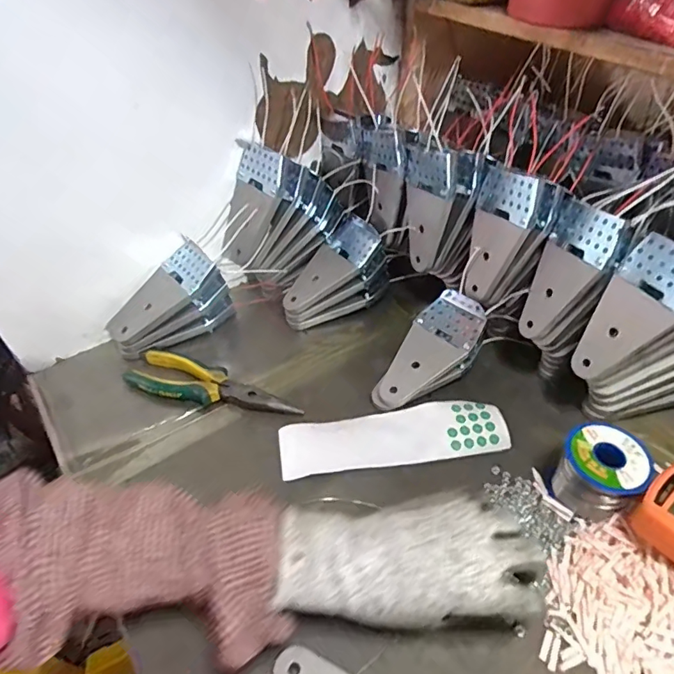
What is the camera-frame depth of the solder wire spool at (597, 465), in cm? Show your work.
Edge pixels: (624, 430), (580, 517)
True span across the line of sight ≈ 8.5 cm
Span in pixels = √((624 − 580)² + (517 − 430)²) = 97 px
Focal length ≈ 480 px
Distance from the camera = focal length × true span ÷ span in pixels = 480 × 8.5 ÷ 97 = 42.1 cm
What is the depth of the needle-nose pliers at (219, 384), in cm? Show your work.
Edge pixels: (129, 370), (304, 413)
True span across the line of sight ≈ 19.2 cm
Span in pixels = √((304 − 129)² + (413 − 370)²) = 180 px
Distance from the camera = focal length × true span ÷ span in pixels = 480 × 19.2 ÷ 180 = 51.2 cm
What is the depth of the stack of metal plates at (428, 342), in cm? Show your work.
Edge pixels: (456, 290), (384, 410)
True span across the line of sight ≈ 15.2 cm
Span in pixels = √((456 − 384)² + (410 − 290)²) = 140 px
Distance from the camera = focal length × true span ÷ span in pixels = 480 × 15.2 ÷ 140 = 52.1 cm
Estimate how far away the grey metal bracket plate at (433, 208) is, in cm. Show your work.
Edge pixels: (431, 149), (426, 272)
True span across the line of sight ≈ 13.4 cm
Span in pixels = √((431 − 426)² + (272 − 149)²) = 123 px
Distance from the camera = focal length × true span ÷ span in pixels = 480 × 13.4 ÷ 123 = 52.3 cm
